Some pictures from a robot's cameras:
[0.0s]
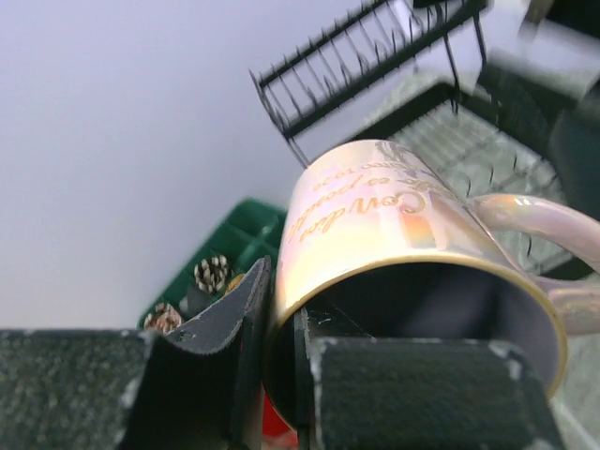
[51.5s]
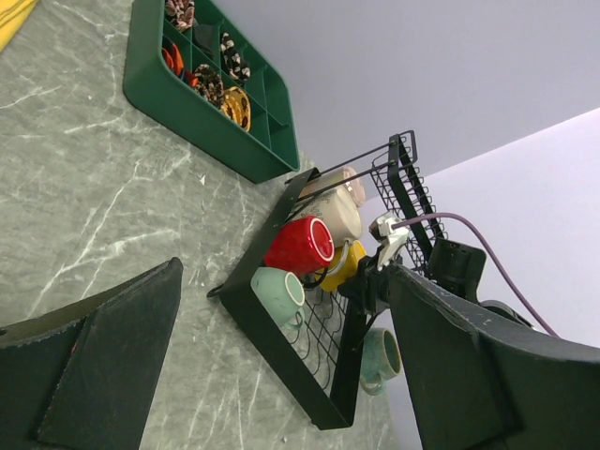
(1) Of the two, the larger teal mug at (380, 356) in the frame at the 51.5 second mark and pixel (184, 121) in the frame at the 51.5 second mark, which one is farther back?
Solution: The larger teal mug at (380, 356) in the frame at the 51.5 second mark.
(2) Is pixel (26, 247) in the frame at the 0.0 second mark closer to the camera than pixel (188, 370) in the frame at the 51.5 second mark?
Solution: No.
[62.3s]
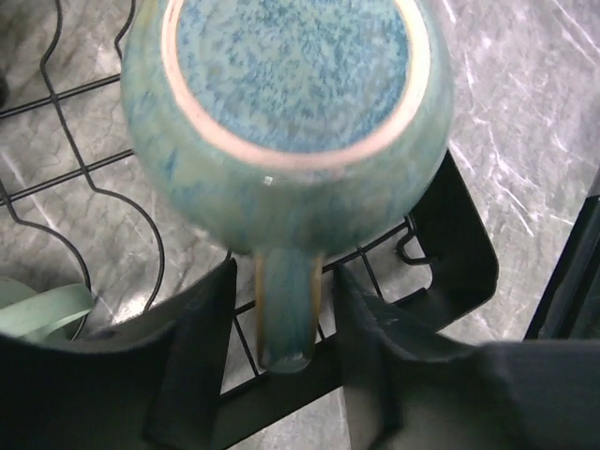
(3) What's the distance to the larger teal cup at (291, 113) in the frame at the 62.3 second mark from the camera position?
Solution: 0.09 m.
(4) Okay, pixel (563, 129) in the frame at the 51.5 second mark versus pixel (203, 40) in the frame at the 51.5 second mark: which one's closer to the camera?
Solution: Pixel (203, 40) in the frame at the 51.5 second mark.
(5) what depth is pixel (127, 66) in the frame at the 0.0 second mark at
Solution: 0.54 m.
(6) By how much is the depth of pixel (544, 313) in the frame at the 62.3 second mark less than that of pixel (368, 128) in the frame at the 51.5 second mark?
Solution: 0.67 m.
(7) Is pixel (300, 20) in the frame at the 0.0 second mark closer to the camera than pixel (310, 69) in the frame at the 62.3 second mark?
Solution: No.
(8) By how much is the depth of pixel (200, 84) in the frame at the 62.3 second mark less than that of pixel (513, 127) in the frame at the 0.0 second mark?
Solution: 0.43 m.
